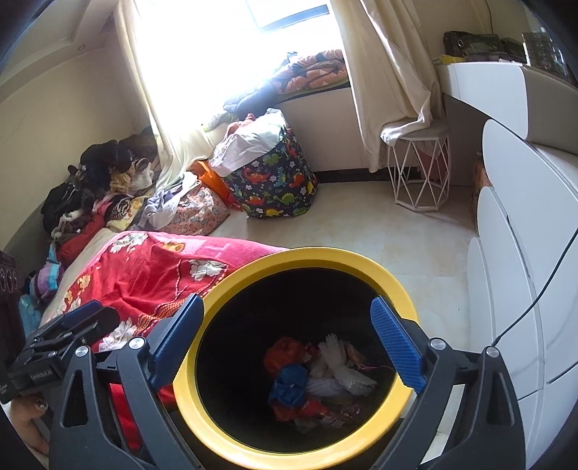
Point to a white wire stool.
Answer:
(419,174)

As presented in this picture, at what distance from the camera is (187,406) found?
0.159m

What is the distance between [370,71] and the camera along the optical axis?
806mm

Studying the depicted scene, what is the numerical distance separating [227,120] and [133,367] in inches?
70.97

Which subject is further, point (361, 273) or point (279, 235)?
point (279, 235)

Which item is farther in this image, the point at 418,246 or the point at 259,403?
the point at 418,246

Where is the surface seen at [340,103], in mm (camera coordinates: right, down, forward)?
(316, -788, 1114)

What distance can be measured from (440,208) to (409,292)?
0.558 meters

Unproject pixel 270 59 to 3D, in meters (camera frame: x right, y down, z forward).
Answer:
(-0.131, -1.337, 1.272)

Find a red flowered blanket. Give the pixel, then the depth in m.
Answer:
(155, 268), 0.402 m

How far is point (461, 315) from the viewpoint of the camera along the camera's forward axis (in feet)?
1.818

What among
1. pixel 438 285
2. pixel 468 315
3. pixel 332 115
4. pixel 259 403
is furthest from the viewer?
pixel 332 115

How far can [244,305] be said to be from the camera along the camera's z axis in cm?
30.4

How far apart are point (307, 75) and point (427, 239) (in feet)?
3.713

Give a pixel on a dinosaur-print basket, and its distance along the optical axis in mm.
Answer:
(275, 181), 1191 mm

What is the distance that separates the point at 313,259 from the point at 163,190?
1.594 m

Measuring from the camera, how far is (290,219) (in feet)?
4.440

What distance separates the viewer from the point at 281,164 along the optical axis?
115.8 cm

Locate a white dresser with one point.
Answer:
(523,217)

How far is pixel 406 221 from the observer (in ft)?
3.284

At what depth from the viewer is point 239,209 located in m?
1.696
